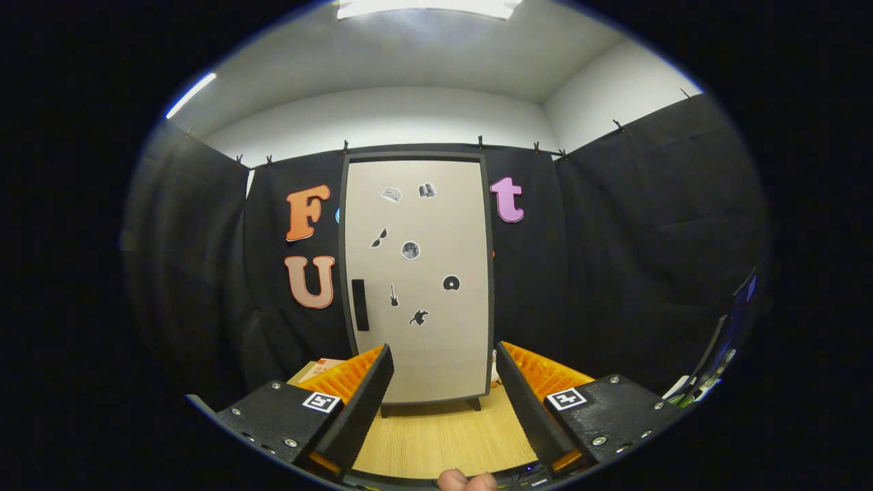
The estimated width of the shoe cabinet seen at [417, 279] is 30.1 cm.
The dark vertical handle seen at [359, 305] and the shoe cabinet seen at [417, 279] sit about 13.3 cm from each other.
